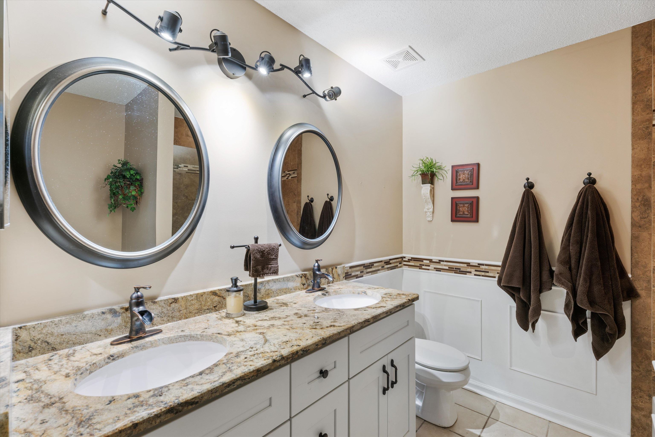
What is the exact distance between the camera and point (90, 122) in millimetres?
1054

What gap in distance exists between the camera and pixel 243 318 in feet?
4.20

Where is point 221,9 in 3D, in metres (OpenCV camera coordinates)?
(-0.52, -1.01, 1.46)

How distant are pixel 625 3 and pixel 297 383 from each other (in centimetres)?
246

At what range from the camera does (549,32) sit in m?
1.85

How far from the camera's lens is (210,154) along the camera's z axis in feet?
4.64

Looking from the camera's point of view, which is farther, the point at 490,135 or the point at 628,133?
the point at 490,135

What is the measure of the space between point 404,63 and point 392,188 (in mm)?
970

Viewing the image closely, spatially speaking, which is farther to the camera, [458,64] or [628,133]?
[458,64]

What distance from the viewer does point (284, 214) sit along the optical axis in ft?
5.50

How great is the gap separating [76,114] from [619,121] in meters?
2.75

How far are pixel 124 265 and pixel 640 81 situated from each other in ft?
9.32

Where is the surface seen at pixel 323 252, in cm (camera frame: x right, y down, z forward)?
(-3, 22, 198)

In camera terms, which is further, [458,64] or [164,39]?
[458,64]

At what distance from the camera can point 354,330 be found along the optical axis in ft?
4.02

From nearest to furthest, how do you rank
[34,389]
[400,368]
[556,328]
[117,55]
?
[34,389] → [117,55] → [400,368] → [556,328]

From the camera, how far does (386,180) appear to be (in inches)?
101

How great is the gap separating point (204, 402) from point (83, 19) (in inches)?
52.5

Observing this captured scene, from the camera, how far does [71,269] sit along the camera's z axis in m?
1.03

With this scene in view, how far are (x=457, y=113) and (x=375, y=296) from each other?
5.51ft

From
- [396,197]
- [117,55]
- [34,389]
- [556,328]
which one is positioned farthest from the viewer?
[396,197]

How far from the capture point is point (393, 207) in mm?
2643

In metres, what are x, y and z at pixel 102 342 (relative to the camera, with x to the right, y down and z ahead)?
(-0.78, 0.43, 1.04)
